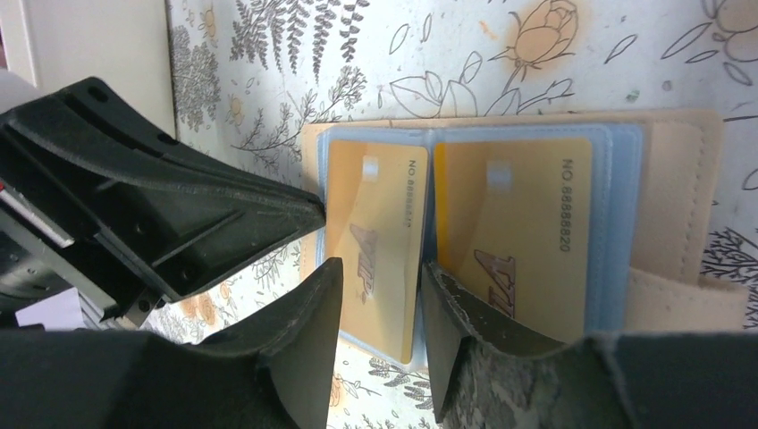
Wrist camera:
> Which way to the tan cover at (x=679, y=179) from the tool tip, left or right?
right
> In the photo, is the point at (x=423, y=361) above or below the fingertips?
below
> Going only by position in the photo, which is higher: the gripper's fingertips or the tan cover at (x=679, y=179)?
the tan cover at (x=679, y=179)
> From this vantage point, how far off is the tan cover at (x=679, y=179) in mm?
97 mm
